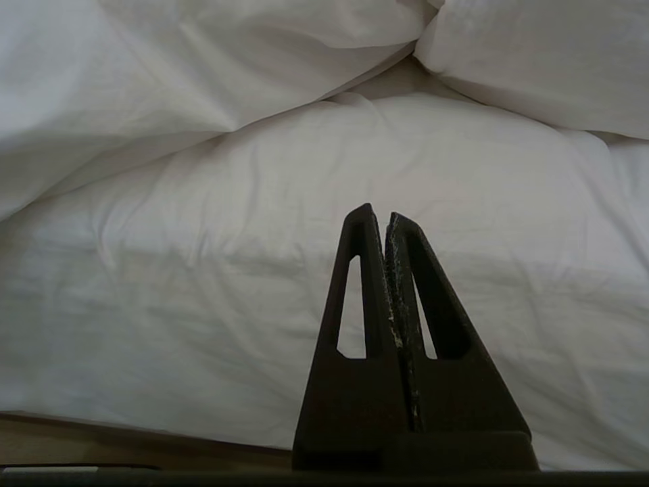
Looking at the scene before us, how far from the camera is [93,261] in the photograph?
306 millimetres

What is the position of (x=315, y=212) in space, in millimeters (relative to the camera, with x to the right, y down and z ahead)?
(-5, -19, 265)

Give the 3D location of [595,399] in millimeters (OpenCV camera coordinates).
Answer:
(172, 99, 263)

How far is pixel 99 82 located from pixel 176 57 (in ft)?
0.146

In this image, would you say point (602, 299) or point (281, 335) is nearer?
point (602, 299)

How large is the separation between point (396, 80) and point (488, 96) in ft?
0.248

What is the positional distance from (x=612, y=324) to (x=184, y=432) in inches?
13.58

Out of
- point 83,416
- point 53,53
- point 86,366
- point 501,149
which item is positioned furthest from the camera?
point 83,416

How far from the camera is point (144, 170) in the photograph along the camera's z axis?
0.301m

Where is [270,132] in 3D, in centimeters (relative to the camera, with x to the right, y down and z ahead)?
(-3.7, -7.7, 30.3)

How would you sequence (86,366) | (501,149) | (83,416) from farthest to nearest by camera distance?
(83,416)
(86,366)
(501,149)

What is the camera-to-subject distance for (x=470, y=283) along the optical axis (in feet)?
0.819

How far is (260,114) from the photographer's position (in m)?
0.296

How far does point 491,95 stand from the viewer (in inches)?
11.88

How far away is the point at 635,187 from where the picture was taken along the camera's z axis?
260 millimetres

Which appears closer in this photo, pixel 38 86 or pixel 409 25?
pixel 38 86

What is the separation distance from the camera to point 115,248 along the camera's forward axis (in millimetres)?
296

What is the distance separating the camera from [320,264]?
260 millimetres

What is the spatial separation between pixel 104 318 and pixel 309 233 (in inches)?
7.01

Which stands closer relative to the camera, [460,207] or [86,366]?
[460,207]

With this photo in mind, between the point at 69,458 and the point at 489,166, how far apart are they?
1.479 ft

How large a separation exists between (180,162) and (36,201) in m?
0.097

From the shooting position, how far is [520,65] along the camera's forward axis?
0.259 m
